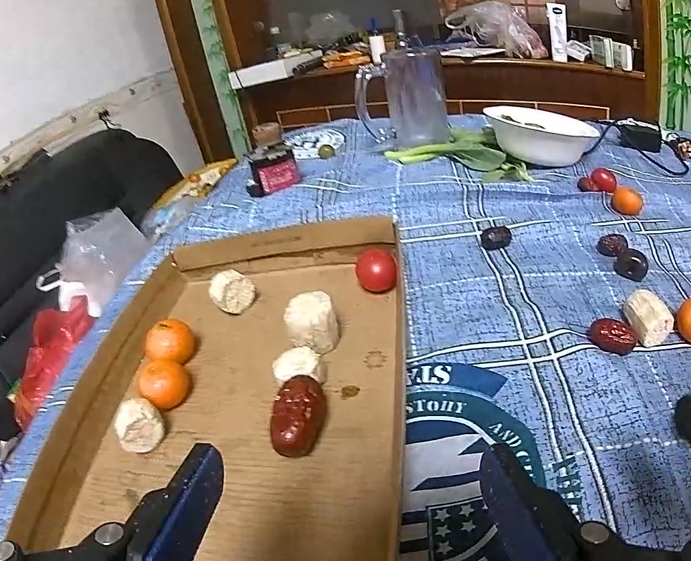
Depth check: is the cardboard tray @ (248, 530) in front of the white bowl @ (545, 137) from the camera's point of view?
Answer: yes
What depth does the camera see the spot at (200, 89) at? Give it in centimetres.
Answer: 137.3 cm
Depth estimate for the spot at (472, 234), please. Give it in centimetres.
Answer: 34.8 cm
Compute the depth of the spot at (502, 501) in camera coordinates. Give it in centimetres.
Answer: 8.5 cm
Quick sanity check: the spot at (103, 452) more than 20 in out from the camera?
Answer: no
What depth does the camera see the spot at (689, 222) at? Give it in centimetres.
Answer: 31.5 cm
